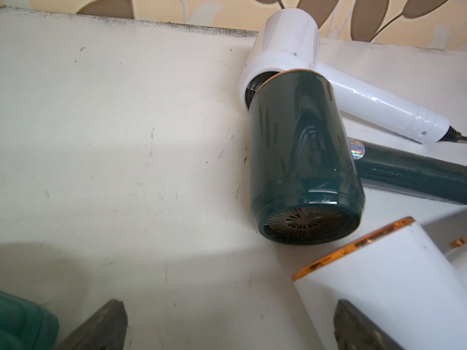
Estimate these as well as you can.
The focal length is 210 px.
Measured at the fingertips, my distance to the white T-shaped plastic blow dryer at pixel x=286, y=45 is 8.0 in.
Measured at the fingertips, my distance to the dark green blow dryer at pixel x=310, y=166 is 3.3 in.
